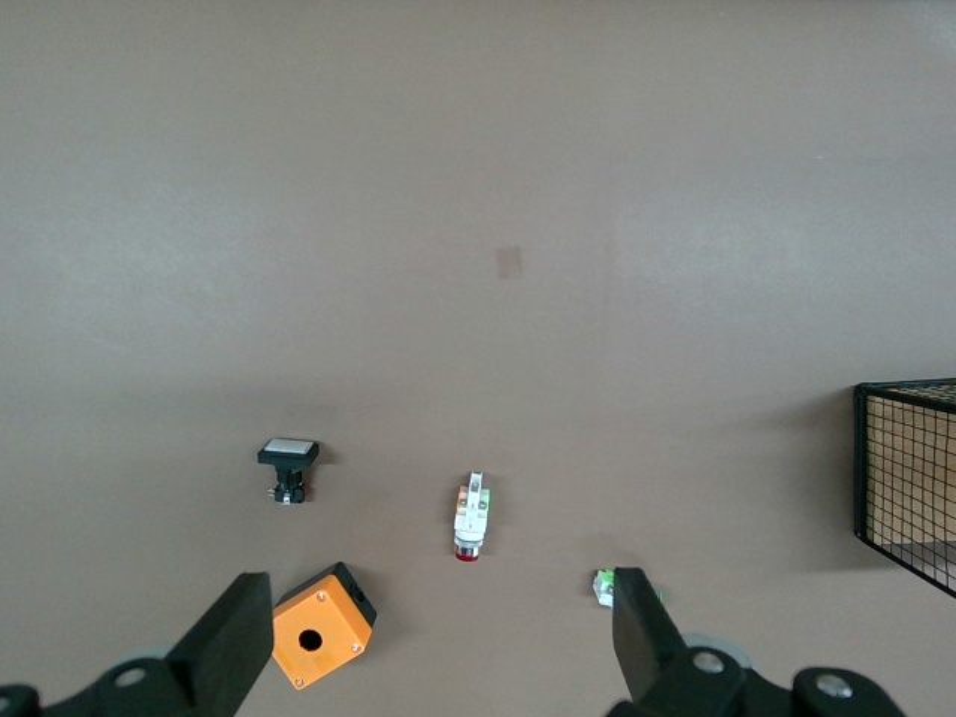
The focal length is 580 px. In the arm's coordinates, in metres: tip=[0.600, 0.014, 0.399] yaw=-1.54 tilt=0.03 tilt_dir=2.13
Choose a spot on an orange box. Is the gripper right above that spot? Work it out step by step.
Orange box: pixel (323, 620)
Going straight down, the gripper lands at: (482, 386)
Gap right in the image ≈ -0.147 m
Gap up in the image ≈ -0.206 m
Image right, in the arm's axes = (cos(yaw), sin(yaw)) = (cos(-1.54), sin(-1.54)) = (0.031, -1.000)
Image up, in the arm's axes = (-sin(yaw), cos(yaw)) = (1.000, 0.031)
Move = gap right * image right + gap up * image up = -0.147 * (0.031, -1.000) + (-0.206) * (1.000, 0.031) = (-0.211, 0.141) m
Goal = tip + move = (0.600, 0.014) + (-0.211, 0.141) = (0.389, 0.155) m
Distance to move = sqrt((-0.211)^2 + 0.141^2) = 0.254 m
Lined up (within 0.02 m)? 0.254 >= 0.02, so no
